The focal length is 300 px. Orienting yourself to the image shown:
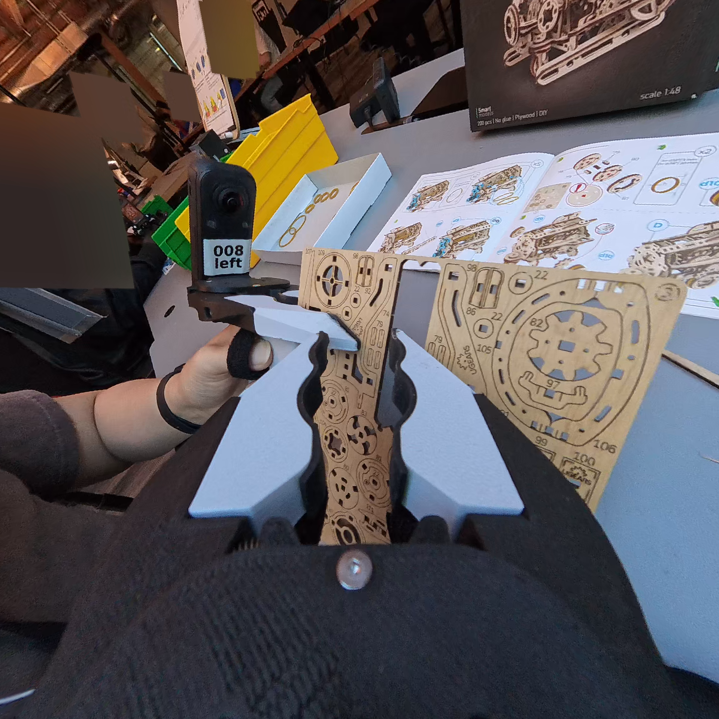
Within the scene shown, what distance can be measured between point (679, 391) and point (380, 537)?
166 mm

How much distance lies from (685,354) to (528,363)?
0.11 meters

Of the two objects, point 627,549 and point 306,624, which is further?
point 627,549

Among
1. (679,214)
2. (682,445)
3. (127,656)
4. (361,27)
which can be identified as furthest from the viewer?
(361,27)

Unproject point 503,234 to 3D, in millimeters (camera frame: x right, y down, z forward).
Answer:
(123, -106, 257)

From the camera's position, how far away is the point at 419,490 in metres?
0.07

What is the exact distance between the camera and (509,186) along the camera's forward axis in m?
0.27

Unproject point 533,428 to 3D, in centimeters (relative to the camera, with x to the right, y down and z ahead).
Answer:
(6.7, 2.7, 11.6)

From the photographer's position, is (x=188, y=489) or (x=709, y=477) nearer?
(x=188, y=489)

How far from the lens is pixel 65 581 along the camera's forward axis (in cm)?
22.4

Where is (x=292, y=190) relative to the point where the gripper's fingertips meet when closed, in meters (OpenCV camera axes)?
(-0.114, -0.279, 0.367)

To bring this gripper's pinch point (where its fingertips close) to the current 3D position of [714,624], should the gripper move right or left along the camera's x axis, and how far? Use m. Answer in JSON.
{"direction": "right", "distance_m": 0.133}

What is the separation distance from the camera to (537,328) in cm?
11.1

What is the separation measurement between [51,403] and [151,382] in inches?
4.45

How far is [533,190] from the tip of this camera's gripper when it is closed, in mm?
229

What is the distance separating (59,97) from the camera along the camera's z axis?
14.599 feet

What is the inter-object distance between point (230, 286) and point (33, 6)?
7.63m

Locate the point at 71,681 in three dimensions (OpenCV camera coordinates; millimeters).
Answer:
(-40, 45, 42)

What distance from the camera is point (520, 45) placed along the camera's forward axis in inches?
10.37

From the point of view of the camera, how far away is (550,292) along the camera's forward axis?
0.11m

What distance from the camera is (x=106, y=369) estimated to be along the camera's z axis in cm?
69.7

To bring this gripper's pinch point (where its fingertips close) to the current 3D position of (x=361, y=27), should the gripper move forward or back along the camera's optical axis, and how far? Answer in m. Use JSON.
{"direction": "forward", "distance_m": 2.415}

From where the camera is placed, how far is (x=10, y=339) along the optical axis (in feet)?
2.91

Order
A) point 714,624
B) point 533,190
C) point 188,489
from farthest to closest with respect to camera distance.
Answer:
point 533,190
point 714,624
point 188,489

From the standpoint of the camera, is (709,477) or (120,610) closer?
(120,610)

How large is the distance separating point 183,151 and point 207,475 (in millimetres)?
5773

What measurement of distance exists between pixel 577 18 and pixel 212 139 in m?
1.09
